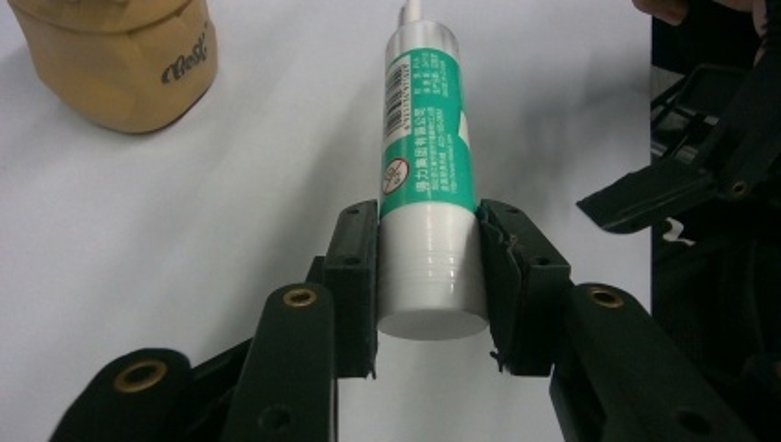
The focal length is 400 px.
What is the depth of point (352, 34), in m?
0.279
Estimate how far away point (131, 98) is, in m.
0.185
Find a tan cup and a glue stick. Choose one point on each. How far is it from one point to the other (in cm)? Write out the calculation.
Tan cup: pixel (122, 54), depth ~ 16.8 cm
Glue stick: pixel (430, 269), depth ~ 7.5 cm
Offset across the image ~ 14.5 cm
Depth offset = 16.8 - 7.5 = 9.3 cm
Total distance = sqrt(offset across the image**2 + depth offset**2) = sqrt(14.5**2 + 9.3**2) = 17.2 cm
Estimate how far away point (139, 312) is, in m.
0.170
